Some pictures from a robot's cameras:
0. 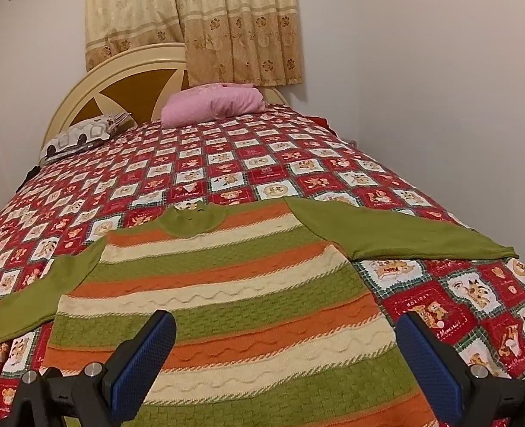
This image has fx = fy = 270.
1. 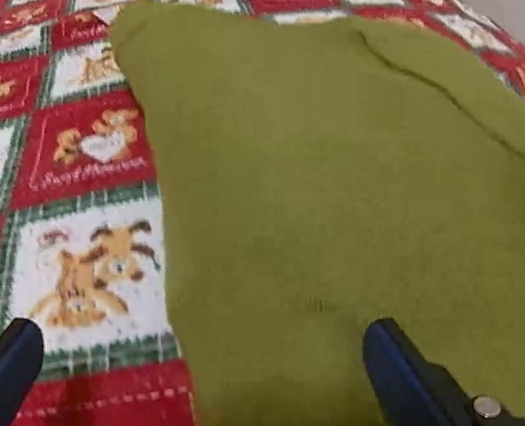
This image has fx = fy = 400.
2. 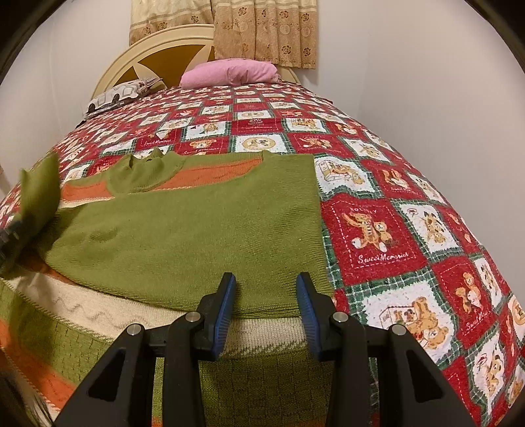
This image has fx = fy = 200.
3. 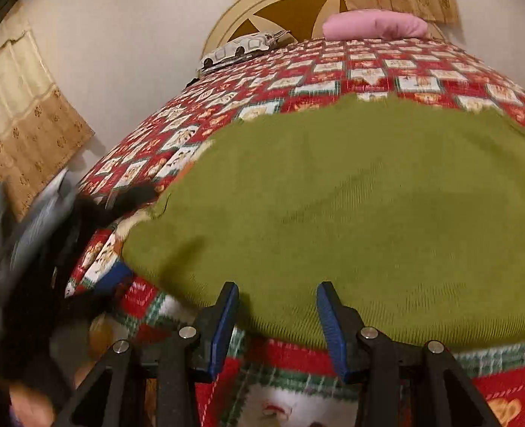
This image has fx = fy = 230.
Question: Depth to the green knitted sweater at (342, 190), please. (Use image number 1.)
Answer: That's 15.2 cm.

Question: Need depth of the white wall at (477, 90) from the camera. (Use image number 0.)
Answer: Depth: 85.7 cm.

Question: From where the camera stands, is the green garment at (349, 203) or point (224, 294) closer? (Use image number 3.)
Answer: The nearer one is point (224, 294).

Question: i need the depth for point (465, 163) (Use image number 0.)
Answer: I'd estimate 106.9 cm.

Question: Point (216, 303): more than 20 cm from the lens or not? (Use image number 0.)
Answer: yep

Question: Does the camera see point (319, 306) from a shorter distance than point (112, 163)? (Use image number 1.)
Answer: yep

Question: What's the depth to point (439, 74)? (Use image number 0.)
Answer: 106.0 cm.

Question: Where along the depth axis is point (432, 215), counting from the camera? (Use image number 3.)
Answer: Depth: 11.6 cm.

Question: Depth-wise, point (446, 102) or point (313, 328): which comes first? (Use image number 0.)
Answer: Point (313, 328), it seems.

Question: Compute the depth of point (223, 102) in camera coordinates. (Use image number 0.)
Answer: Somewhere near 124.2 cm.

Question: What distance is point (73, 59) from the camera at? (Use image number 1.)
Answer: Looks like 26.5 cm.

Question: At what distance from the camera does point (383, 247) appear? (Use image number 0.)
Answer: The depth is 34.4 cm.

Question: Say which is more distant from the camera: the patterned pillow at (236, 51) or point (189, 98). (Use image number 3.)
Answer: The patterned pillow at (236, 51) is farther.

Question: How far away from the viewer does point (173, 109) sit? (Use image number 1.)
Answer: Point (173, 109) sits about 18.2 cm away.

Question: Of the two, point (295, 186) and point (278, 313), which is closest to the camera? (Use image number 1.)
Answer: Point (278, 313) is closer to the camera.

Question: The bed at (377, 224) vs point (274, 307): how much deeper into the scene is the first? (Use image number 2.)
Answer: Estimated 6.1 cm.

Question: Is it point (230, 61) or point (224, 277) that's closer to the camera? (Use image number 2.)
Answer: Point (224, 277) is the nearer one.

